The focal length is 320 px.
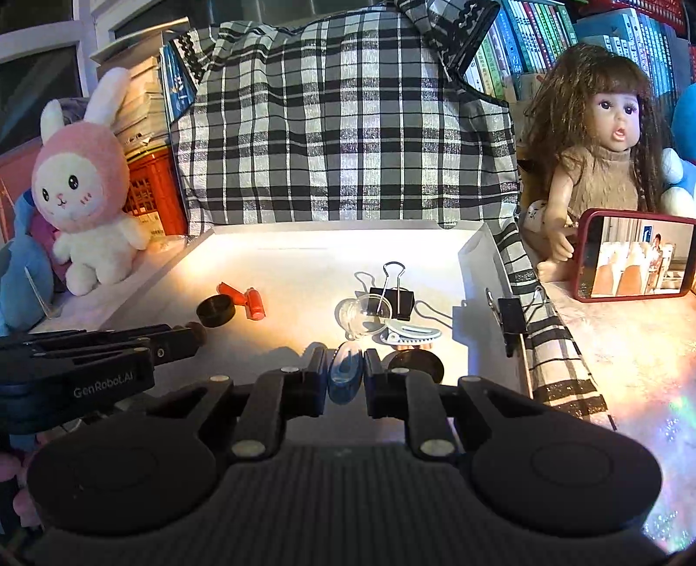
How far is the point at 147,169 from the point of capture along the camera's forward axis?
38.7 centimetres

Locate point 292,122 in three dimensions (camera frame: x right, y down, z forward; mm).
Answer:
(-56, -168, 324)

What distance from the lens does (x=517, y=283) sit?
24.6cm

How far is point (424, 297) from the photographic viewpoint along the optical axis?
0.250 metres

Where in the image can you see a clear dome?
(361,318)

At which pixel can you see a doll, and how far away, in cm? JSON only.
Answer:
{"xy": [605, 144], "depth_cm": 21.1}

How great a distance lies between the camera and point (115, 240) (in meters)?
0.362

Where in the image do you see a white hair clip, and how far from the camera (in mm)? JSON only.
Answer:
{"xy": [411, 335], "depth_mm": 207}

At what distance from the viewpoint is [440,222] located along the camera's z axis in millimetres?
313

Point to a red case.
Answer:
(635, 257)

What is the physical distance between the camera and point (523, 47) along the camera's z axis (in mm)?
297

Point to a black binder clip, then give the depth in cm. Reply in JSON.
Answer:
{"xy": [392, 301], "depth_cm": 23.2}

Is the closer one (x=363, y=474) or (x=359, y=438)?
(x=363, y=474)

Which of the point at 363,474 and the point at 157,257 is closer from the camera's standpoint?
the point at 363,474

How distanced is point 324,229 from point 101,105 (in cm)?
34.2

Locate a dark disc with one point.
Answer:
(416,366)

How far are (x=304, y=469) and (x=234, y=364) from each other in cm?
18.1

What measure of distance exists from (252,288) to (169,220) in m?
0.255

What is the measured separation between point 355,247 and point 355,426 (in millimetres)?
188

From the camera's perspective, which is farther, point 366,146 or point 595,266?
point 366,146

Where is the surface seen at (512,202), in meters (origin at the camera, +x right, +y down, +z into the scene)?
(0.174, -0.076, 0.297)

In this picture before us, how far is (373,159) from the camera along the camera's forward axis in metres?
0.322

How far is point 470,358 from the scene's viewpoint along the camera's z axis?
191 mm
